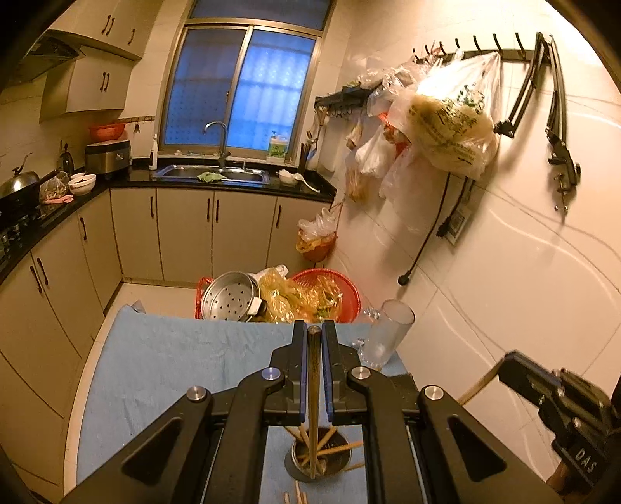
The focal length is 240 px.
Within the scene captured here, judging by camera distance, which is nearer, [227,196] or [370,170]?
[370,170]

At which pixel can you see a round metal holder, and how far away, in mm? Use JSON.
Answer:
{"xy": [329, 459], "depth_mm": 271}

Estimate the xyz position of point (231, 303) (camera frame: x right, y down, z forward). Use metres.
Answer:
(-0.298, 0.140, 0.861)

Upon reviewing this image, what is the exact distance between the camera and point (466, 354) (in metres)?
0.465

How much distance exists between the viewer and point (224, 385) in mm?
389

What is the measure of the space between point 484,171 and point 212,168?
1.582 m

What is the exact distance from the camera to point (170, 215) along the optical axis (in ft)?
4.028

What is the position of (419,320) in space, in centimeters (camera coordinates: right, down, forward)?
(32.9, 16.4, 65.2)

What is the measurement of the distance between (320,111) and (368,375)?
1807 millimetres

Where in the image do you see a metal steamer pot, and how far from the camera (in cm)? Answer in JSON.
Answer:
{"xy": [231, 296], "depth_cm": 87.9}

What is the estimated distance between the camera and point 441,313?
1.875 feet

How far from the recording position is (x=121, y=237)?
1.200 m

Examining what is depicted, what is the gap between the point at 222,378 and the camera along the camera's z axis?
40.1 cm

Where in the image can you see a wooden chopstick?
(314,388)

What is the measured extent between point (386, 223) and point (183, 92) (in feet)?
6.016

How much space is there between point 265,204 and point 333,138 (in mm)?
632

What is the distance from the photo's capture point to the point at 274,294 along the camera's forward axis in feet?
2.767

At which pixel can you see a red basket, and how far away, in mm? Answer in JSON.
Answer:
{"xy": [342, 287], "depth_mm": 975}

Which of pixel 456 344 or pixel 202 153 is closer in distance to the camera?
pixel 456 344

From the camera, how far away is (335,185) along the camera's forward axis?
54.35 inches

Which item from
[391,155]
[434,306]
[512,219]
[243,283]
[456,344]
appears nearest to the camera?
[512,219]
